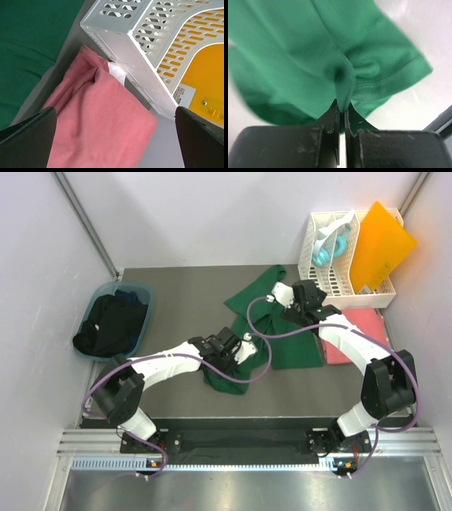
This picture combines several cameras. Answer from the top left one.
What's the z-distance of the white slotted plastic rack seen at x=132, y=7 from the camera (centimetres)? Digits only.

26.2

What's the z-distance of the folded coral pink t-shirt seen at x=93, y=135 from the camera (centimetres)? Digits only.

29.8

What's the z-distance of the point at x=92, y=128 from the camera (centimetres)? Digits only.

29.2

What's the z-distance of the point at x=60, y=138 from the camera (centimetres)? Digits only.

26.8

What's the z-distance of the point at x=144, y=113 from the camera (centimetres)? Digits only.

37.9

